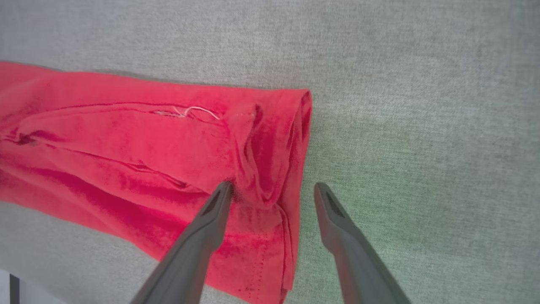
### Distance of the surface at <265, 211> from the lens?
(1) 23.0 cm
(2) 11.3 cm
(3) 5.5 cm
2

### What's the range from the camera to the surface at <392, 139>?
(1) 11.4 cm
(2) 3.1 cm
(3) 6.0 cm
1

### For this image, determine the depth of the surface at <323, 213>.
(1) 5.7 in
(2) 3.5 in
2

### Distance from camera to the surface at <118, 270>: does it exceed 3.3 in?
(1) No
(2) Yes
2

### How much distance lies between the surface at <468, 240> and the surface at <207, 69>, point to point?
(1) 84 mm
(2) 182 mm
2

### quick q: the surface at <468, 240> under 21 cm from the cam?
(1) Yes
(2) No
1

